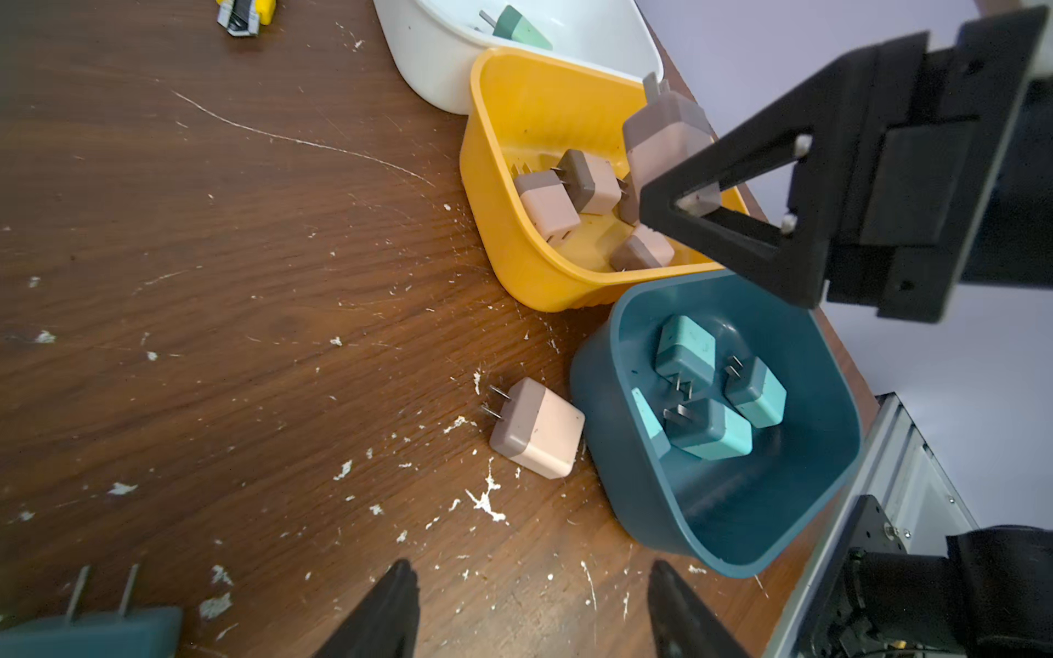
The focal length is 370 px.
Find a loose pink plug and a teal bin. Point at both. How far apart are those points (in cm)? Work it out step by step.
Loose pink plug: pixel (539, 429), depth ≈ 20.9 cm
Teal bin: pixel (604, 455), depth ≈ 22.4 cm
Offset across the image ≈ 4.4 cm
Depth offset = 22.4 − 20.9 = 1.5 cm
Straight-line distance = √(offset across the image² + depth offset²) = √(4.4² + 1.5²) = 4.6 cm
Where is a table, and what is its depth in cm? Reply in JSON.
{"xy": [228, 228], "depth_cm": 19.2}
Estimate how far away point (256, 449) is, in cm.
16.9
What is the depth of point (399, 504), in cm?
18.9
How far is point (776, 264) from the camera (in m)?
0.126
